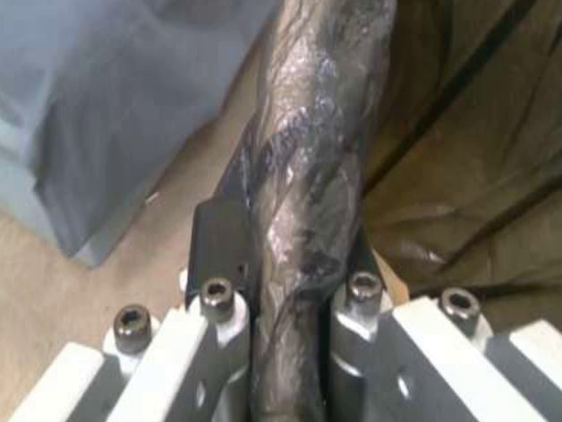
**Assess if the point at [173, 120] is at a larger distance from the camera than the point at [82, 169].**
Yes.

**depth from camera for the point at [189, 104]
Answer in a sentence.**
The depth is 0.526 meters.

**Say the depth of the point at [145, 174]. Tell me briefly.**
0.494 meters from the camera.

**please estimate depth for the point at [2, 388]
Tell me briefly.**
Estimated at 0.477 meters.

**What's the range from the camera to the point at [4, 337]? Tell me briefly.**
0.507 meters or so.

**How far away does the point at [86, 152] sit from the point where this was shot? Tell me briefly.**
0.397 meters, roughly.

